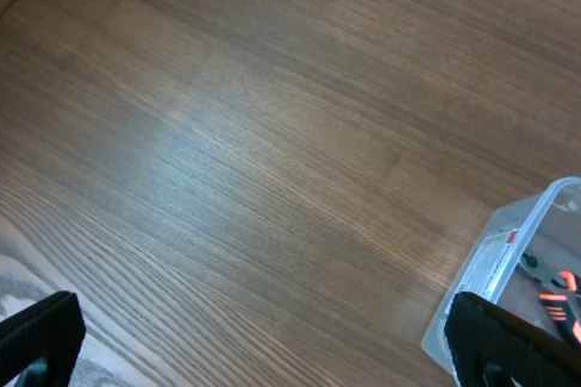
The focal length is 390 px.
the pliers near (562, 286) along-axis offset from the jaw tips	21 centimetres
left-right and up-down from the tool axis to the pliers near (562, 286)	right: 28 centimetres, down: 18 centimetres
